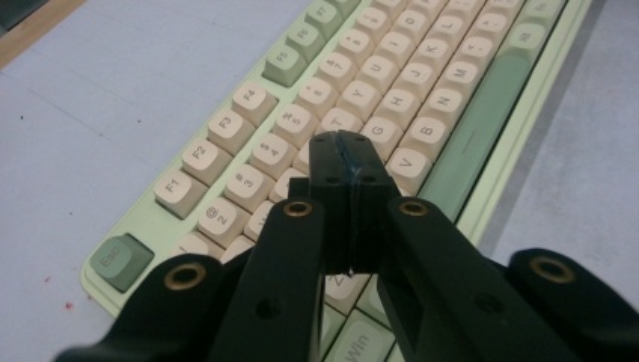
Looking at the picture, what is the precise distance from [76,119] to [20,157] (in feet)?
0.143

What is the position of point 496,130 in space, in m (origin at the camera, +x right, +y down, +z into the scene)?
(0.078, -0.022, 0.143)

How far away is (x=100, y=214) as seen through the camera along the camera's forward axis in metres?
0.193

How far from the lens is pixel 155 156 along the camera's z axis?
20.7 centimetres

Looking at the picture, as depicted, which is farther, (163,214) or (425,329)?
(163,214)

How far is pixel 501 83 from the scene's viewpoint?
152 mm

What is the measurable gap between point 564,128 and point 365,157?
0.428 feet

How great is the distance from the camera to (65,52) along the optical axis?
10.95 inches

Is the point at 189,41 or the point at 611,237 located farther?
the point at 189,41

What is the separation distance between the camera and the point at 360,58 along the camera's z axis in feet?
0.558

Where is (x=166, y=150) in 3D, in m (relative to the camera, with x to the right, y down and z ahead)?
(-0.098, -0.020, 0.207)

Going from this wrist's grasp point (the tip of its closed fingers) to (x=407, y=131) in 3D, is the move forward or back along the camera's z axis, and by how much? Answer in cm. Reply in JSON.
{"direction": "forward", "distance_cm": 4.2}

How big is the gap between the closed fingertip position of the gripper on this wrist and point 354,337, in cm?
6.0

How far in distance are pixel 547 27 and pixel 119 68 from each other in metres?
0.288

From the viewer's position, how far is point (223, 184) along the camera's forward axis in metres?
0.151

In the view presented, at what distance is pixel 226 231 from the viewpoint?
0.136m

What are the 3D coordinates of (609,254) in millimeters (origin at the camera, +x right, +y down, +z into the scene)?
(122, 31, 137)

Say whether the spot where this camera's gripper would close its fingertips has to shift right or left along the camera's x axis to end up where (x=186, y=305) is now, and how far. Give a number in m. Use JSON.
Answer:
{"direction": "left", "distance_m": 0.028}

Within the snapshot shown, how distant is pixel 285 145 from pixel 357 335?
84 millimetres

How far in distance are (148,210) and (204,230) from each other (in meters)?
0.034

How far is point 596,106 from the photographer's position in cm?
16.9

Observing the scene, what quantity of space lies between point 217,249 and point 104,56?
0.227 meters

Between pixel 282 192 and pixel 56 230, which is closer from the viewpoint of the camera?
pixel 282 192

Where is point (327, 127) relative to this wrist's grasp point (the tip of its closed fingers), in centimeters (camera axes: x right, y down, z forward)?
(-0.1, -2.1, 4.6)

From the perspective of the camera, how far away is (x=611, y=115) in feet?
0.541

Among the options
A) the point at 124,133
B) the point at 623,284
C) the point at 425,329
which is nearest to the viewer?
the point at 425,329

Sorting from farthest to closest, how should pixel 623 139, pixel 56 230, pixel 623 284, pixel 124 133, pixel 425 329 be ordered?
pixel 124 133 > pixel 56 230 > pixel 623 139 > pixel 623 284 > pixel 425 329
